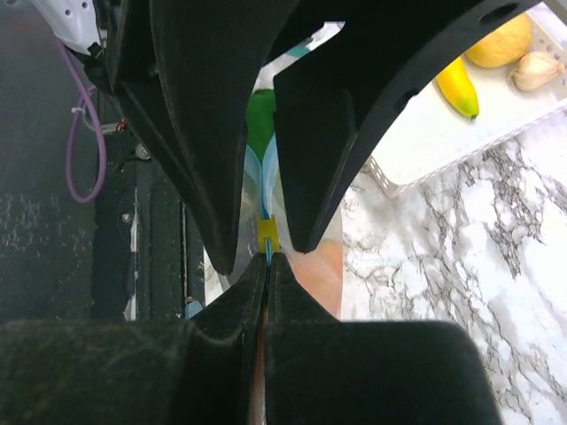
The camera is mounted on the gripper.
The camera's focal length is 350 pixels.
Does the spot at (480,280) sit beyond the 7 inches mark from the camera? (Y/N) Y
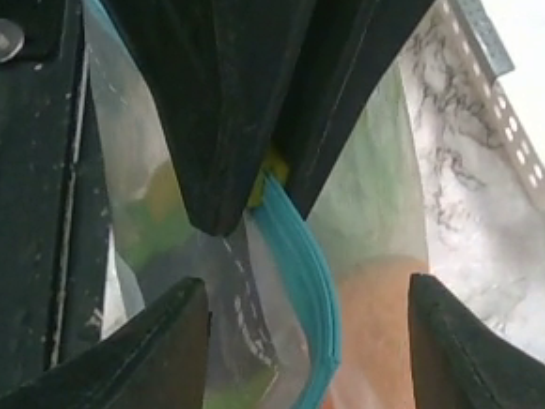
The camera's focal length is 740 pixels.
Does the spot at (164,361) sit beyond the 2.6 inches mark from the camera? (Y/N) Y
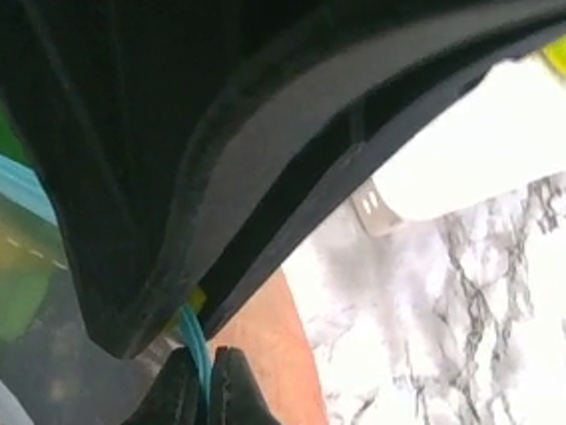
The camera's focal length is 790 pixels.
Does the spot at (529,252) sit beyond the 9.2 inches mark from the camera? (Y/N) Y
